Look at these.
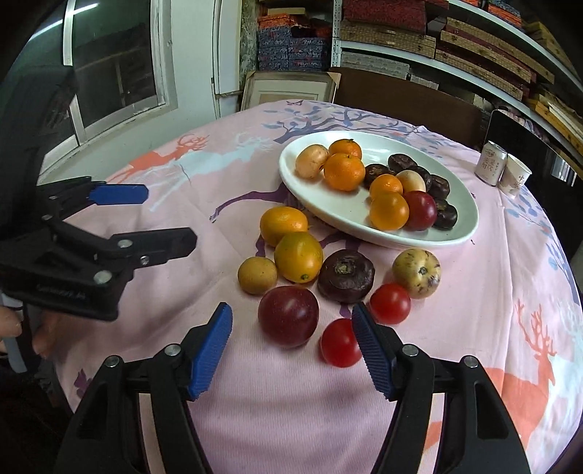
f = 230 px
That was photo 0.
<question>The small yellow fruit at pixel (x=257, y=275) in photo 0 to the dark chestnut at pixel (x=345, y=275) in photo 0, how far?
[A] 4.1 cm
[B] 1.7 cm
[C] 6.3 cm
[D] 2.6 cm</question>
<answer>C</answer>
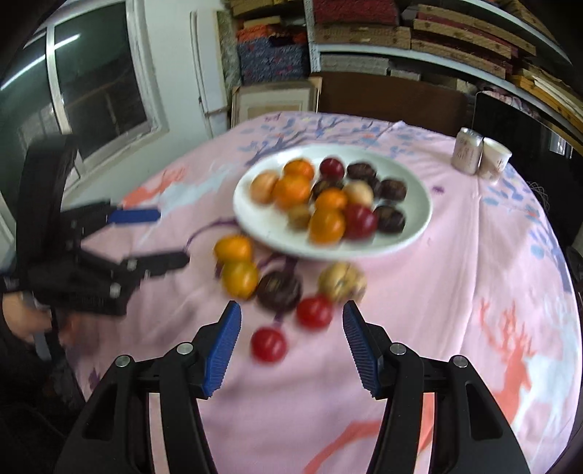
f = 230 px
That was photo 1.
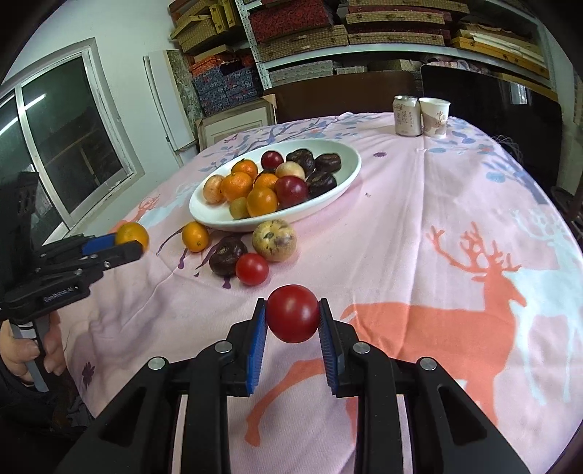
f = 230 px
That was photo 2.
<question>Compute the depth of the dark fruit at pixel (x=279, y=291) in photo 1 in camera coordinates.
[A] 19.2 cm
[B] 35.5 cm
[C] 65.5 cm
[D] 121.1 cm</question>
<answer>A</answer>
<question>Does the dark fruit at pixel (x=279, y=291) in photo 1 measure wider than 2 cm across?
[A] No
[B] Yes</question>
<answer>B</answer>
